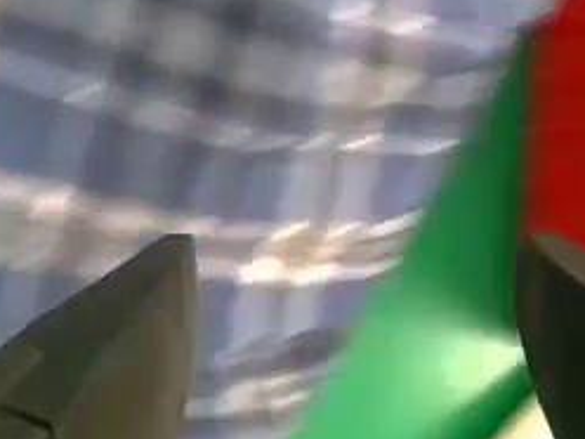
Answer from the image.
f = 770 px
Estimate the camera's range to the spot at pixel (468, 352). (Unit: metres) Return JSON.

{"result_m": 0.458}

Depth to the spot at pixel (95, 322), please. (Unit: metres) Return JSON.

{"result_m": 0.076}

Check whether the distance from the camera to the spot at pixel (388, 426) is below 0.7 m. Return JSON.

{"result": true}

